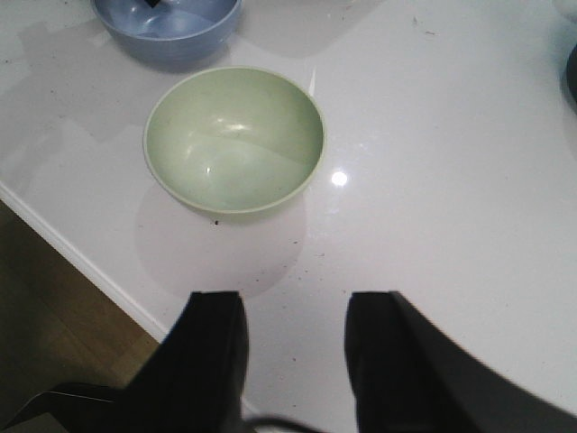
Estimate the camera's range to the spot at pixel [75, 152]. Round it.
Approximately 38 cm
What's the distance to the spot at pixel [102, 180] from the camera position? Round it.
Approximately 37 cm
Range to the spot at pixel [459, 354]? Round it.
Approximately 8 cm
How far does the spot at pixel [329, 277] lie from the point of view of this shot? Round it.
Approximately 34 cm
